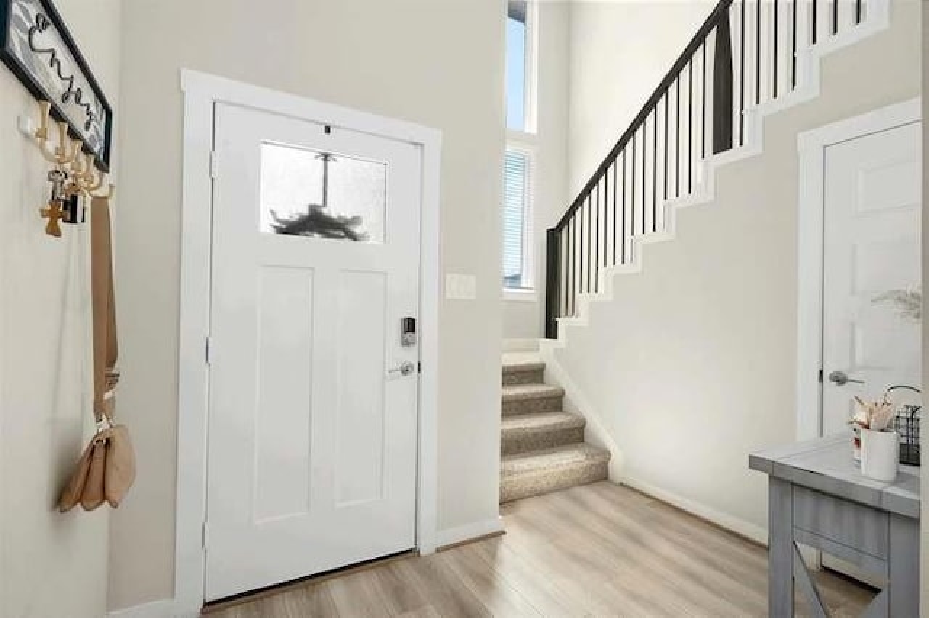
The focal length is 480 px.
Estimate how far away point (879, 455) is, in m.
1.310
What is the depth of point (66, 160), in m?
1.070
